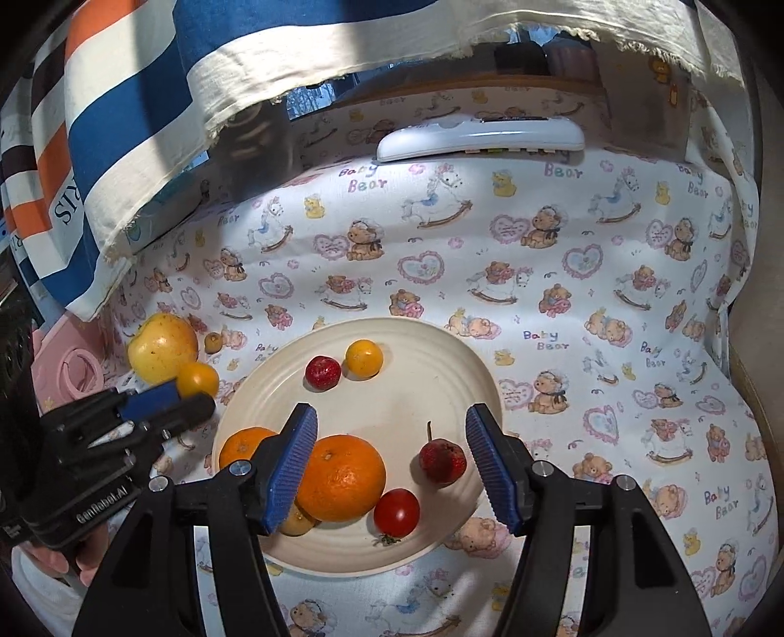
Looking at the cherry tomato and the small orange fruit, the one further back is the small orange fruit.
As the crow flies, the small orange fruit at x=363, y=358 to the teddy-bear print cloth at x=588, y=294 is 0.193 m.
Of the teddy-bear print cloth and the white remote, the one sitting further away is the teddy-bear print cloth.
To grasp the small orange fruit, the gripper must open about 0.031 m.
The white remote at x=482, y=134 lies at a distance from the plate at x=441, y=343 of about 0.147 m.
